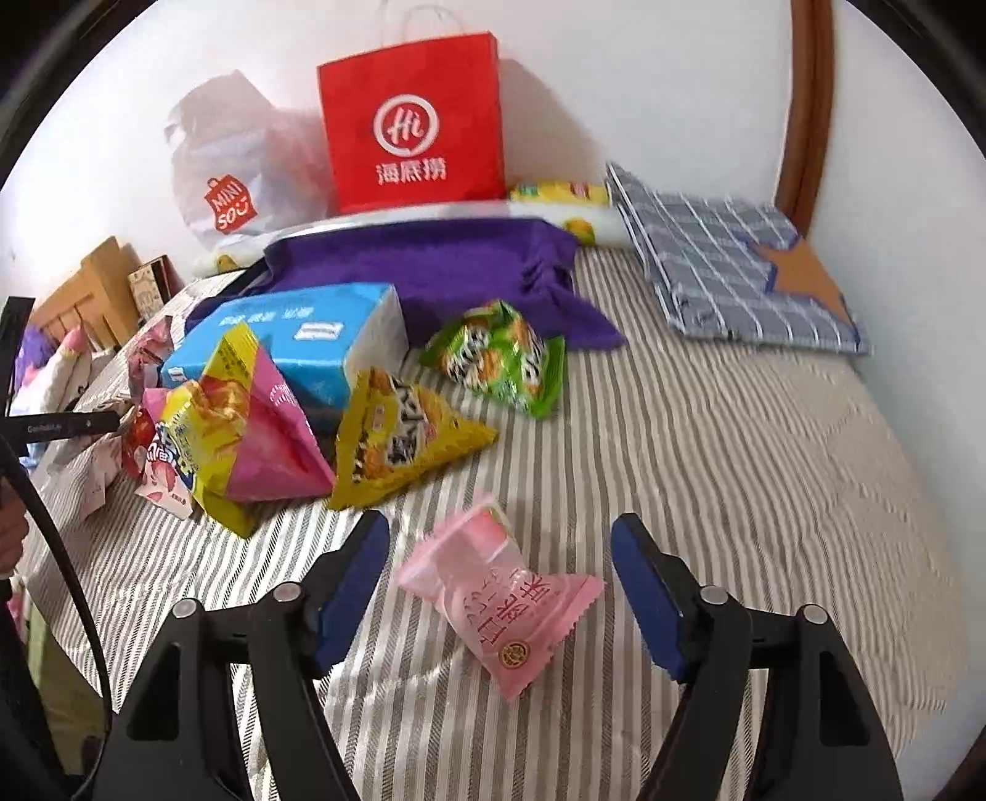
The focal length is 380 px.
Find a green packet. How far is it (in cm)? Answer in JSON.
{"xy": [487, 352], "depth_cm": 21.1}
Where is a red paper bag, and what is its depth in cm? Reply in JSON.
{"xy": [412, 115], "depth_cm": 34.0}
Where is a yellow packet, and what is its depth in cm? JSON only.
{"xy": [399, 432], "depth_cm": 15.6}
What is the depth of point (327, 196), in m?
0.451
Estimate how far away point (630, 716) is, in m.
0.106
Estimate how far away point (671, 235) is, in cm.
31.2
